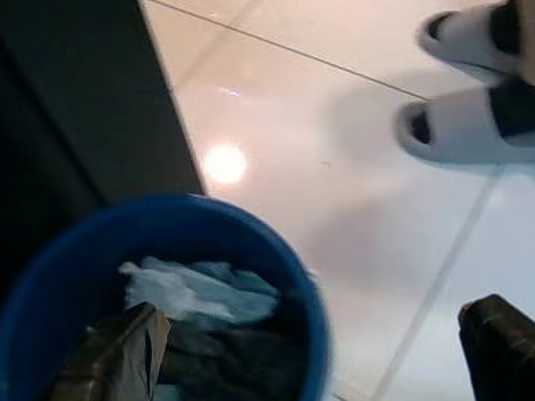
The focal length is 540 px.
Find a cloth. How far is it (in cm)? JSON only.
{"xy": [204, 293], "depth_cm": 55.7}
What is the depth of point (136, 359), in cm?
9.0
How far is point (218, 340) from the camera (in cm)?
55.1
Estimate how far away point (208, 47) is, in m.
0.961
